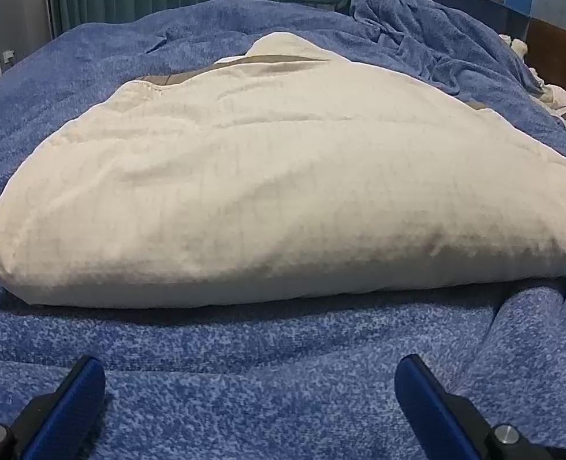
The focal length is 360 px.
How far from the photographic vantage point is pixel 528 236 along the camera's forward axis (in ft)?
0.65

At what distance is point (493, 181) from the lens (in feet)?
0.68

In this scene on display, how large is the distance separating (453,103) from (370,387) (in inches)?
12.51

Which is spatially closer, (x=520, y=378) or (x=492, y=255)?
(x=520, y=378)

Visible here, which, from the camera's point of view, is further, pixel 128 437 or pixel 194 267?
pixel 194 267

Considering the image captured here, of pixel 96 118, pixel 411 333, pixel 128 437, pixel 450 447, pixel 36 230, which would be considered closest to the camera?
pixel 450 447

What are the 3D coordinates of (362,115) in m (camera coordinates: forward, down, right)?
(0.249, -0.085, 0.060)

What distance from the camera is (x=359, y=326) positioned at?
18.7cm

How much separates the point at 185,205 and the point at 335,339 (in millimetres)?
105

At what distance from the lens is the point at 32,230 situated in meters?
0.16

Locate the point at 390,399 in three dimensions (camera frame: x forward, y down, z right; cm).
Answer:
(14.6, 7.7, 5.1)

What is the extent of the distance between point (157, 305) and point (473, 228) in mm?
184

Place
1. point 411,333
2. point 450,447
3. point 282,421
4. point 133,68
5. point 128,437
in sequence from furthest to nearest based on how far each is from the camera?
point 133,68
point 411,333
point 282,421
point 128,437
point 450,447

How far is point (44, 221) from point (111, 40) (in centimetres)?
82.8

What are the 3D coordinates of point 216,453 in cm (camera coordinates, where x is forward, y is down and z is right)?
(11.0, 8.2, -2.3)

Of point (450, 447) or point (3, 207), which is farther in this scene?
point (3, 207)

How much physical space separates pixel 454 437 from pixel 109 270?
0.16m

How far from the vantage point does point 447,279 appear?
199 mm

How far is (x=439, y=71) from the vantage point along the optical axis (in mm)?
791

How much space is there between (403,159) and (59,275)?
203mm

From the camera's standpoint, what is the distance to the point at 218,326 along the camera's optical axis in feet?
0.58

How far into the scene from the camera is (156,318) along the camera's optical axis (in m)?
0.18

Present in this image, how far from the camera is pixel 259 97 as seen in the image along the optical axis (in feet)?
0.87
